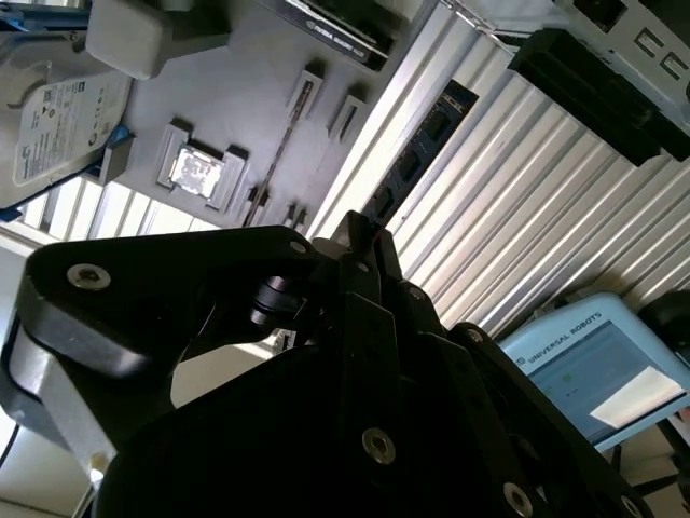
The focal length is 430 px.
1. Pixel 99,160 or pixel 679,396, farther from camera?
Pixel 679,396
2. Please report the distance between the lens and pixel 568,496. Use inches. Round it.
About 3 inches
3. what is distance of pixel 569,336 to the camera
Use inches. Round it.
About 16 inches
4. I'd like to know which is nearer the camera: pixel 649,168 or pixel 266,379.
Pixel 266,379
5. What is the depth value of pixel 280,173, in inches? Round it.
About 14 inches
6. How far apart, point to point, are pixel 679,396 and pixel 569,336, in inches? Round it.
About 7 inches
